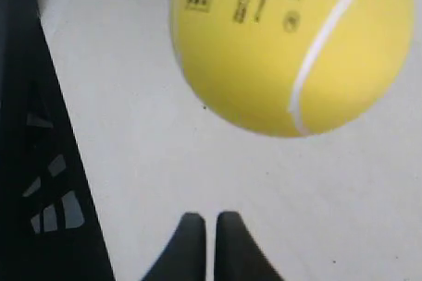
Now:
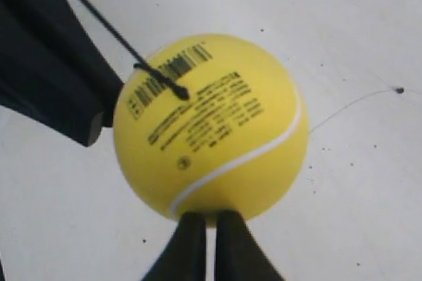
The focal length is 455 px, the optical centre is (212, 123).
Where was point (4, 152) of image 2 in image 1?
[68, 27]
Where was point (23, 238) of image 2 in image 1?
[90, 106]
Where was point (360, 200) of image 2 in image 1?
out of view
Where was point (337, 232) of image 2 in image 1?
[408, 96]
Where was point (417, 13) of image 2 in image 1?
out of view
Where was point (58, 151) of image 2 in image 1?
[119, 24]
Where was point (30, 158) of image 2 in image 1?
[93, 32]
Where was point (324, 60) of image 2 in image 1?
out of view
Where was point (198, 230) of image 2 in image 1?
on the gripper
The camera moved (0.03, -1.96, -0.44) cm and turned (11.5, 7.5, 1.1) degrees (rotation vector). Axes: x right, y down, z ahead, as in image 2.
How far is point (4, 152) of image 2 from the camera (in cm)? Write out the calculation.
Same point in image 1: (68, 27)
Lens distortion: small
With the camera's turn undone = (68, 27) rotated by (-11.5, -7.5, -1.1) degrees = (2, 121)
Shift in y = 121 - 152 = -31 px
Pixels from centre = 121 - 123 = -2 px
Depth = (focal length * move down - pixels from centre * move ahead) / shift = (455 * (-1.96) - (-2) * (-0.44)) / (-31) = (-891.8 - 0.88) / (-31) = -892.68 / (-31) = 28.8 cm
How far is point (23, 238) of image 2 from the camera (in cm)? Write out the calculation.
Same point in image 1: (90, 106)
Lens distortion: small
With the camera's turn undone = (90, 106) rotated by (-11.5, -7.5, -1.1) degrees = (22, 203)
Shift in y = 203 - 238 = -35 px
Pixels from centre = 203 - 123 = 80 px
Depth = (focal length * move down - pixels from centre * move ahead) / shift = (455 * (-1.96) - 80 * (-0.44)) / (-35) = (-891.8 - (-35.2)) / (-35) = -856.6 / (-35) = 24.5 cm
